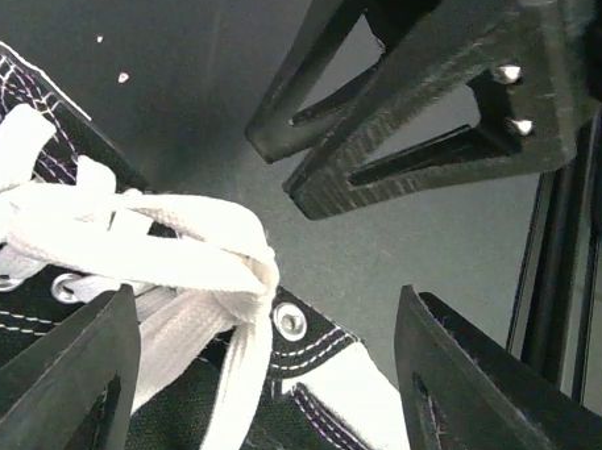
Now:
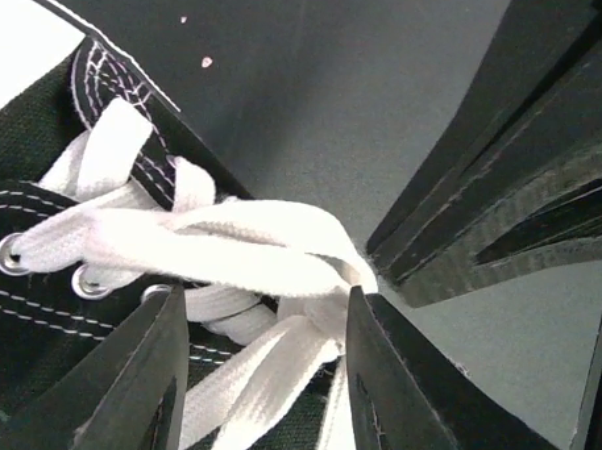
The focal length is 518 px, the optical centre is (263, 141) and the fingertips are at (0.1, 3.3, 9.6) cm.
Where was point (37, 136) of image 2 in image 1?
out of view
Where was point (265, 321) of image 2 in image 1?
[166, 300]
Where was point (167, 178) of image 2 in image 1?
[70, 173]
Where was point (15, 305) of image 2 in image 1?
out of view
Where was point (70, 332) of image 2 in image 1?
out of view
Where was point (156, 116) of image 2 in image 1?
[64, 122]
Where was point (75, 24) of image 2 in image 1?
out of view
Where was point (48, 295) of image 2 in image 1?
out of view
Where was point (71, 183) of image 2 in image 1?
out of view
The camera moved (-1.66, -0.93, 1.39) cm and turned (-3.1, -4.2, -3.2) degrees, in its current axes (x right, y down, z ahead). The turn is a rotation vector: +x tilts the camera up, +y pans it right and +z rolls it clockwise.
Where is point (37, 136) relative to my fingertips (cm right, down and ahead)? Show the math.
Same point in image 1: out of view, so can't triangulate
Estimated depth ≈ 10.9 cm
Right of the camera = (x - centre x) * depth / focal length = (37 - 263) * 10.9 / 518 = -4.8 cm
Down from the camera = (y - centre y) * depth / focal length = (136 - 141) * 10.9 / 518 = -0.1 cm
Offset = (right, down, depth) - fingertips = (-4.8, -0.1, 10.9) - (0.1, 3.3, 9.6) = (-4.9, -3.4, 1.3) cm
If I closed now, would that point be between the fingertips? no
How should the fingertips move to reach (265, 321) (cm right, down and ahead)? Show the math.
Same point in image 1: (166, 300)
Lens distortion: small
With the camera's turn undone = (166, 300) rotated by (3.1, 4.2, 3.2) degrees = (198, 264)
Parallax in x = 198 - 265 = -67 px
Pixels from centre = 198 - 263 = -65 px
Depth = (focal length * move right - pixels from centre * move ahead) / parallax = (518 * (-1.66) - (-65) * 1.39) / (-67) = (-859.88 - (-90.35)) / (-67) = -769.53 / (-67) = 11.5 cm
Right of the camera = (x - centre x) * depth / focal length = (265 - 263) * 11.5 / 518 = 0.0 cm
Down from the camera = (y - centre y) * depth / focal length = (321 - 141) * 11.5 / 518 = 4.0 cm
Offset = (right, down, depth) - fingertips = (0.0, 4.0, 11.5) - (0.1, 3.3, 9.6) = (-0.1, 0.7, 1.9) cm
If I closed now, would that point be between the fingertips? maybe
